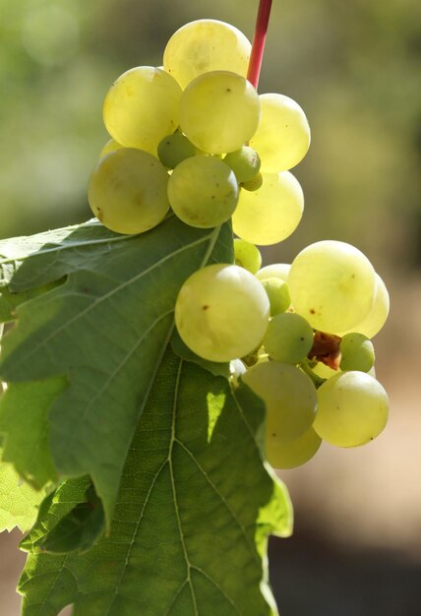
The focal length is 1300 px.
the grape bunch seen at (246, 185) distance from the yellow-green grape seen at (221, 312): 4.2 centimetres
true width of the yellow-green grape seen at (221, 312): 1.6 centimetres
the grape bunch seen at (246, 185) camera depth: 25.5 centimetres
